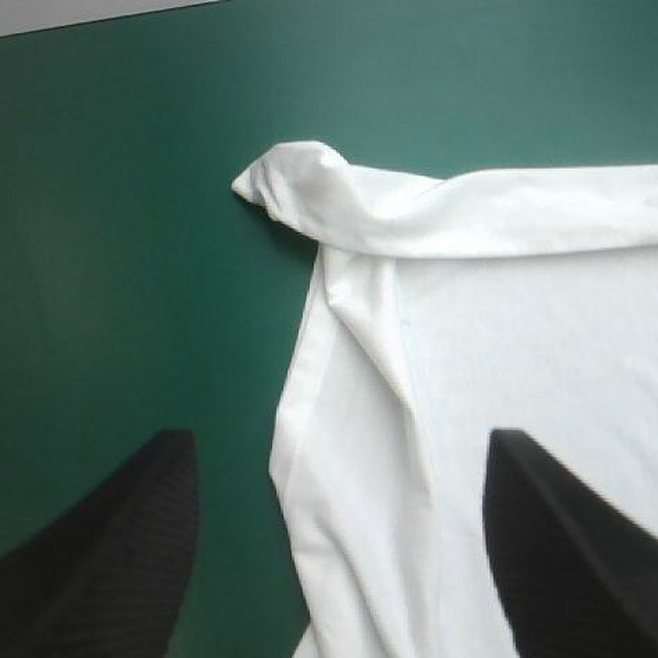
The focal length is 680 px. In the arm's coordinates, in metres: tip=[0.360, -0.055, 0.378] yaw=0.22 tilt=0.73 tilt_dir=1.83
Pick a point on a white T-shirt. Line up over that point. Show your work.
White T-shirt: at (597, 310)
Where the gripper would land: (362, 536)
Error right in the picture: about 0.154 m
Error up in the picture: about 0.133 m
Picture right, in the arm's axes = (cos(yaw), sin(yaw)) = (cos(0.22), sin(0.22)) = (0.976, 0.218)
Picture up, in the arm's axes = (-sin(yaw), cos(yaw)) = (-0.218, 0.976)
Move = error right * picture right + error up * picture up = 0.154 * (0.976, 0.218) + 0.133 * (-0.218, 0.976) = (0.121, 0.163) m
Target = tip + move = (0.360, -0.055) + (0.121, 0.163) = (0.481, 0.108) m
Length of the move = sqrt(0.121^2 + 0.163^2) = 0.203 m
Lined up to begin with (within 0.02 m)? 0.203 >= 0.02, so no
